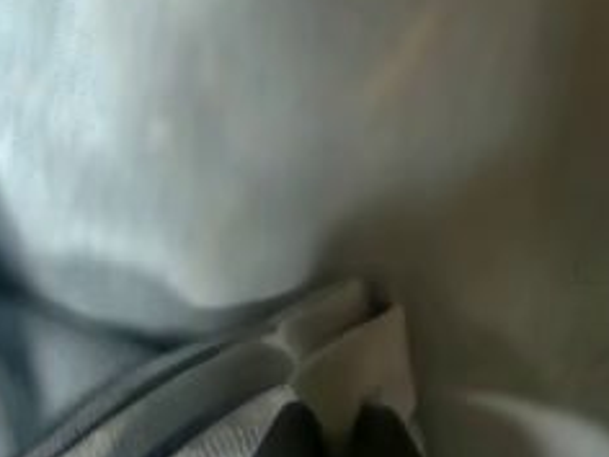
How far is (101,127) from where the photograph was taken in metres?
0.113

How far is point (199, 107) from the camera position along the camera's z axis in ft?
0.362

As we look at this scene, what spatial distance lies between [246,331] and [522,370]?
3.6 centimetres

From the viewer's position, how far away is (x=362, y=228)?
0.109 m

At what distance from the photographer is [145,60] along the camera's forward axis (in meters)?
0.110

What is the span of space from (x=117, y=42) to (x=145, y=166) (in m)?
0.017

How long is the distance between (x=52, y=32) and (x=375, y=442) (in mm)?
68

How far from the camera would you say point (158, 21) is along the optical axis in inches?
4.27

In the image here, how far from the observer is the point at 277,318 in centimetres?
11.1

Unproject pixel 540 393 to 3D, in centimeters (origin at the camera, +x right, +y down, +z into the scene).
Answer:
(3.1, 2.1, 11.1)

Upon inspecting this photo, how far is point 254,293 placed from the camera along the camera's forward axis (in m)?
0.113

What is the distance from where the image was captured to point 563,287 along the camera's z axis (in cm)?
10.6

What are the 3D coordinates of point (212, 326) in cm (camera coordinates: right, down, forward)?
(-1.2, 1.3, 11.5)

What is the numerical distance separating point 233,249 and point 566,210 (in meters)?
0.043

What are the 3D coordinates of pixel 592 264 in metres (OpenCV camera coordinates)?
(0.036, 0.004, 0.105)

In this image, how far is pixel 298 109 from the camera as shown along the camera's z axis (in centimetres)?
10.8

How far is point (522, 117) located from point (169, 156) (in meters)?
0.046
